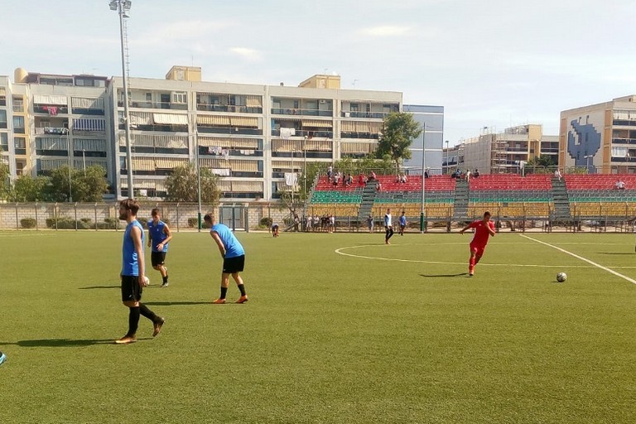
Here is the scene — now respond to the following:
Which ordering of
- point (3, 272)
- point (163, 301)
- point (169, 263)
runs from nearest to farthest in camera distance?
point (163, 301) < point (3, 272) < point (169, 263)

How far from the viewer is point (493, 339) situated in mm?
6887

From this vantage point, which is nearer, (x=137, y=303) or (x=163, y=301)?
(x=137, y=303)

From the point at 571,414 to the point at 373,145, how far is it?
70.9 m

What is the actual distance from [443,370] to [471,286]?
244 inches

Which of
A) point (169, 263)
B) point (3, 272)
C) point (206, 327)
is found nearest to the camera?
point (206, 327)

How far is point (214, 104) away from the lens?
228ft

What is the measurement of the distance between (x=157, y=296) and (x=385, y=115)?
67.3 metres

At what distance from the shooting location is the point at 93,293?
10562 millimetres

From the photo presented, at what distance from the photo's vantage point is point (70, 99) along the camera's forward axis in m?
69.5

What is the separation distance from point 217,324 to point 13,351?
9.43 feet

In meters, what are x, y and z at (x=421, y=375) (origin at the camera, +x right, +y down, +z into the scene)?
(1.21, 1.92, 5.49)

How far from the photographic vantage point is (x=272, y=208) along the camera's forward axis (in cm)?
4600

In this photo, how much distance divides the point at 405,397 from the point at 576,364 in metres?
2.47

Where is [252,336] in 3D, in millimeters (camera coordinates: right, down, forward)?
(-1002, 1896, 7113)

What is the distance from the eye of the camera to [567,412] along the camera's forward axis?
179 inches

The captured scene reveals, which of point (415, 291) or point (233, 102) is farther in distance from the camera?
point (233, 102)

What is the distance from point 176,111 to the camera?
68.0 metres

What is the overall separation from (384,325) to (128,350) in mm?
3953

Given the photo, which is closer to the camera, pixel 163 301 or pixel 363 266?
pixel 163 301

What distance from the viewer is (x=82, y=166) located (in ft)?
227

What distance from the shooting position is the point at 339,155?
73125mm

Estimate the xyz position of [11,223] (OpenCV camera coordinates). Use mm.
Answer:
(-28504, 1039, 43438)
